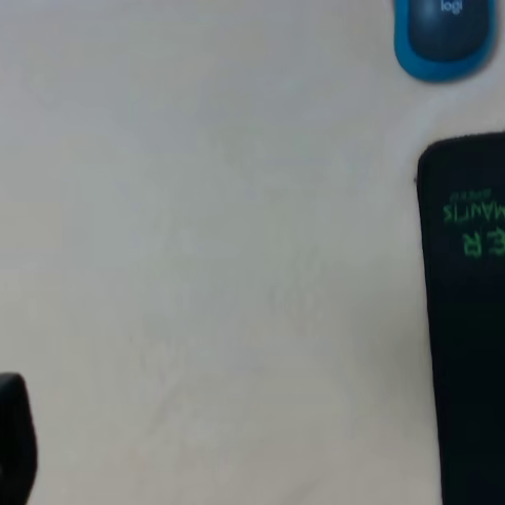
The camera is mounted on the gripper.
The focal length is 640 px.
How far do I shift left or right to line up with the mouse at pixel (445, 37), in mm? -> It comes to 90 mm right.
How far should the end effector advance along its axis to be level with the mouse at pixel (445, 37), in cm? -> Around 25.2 cm forward.
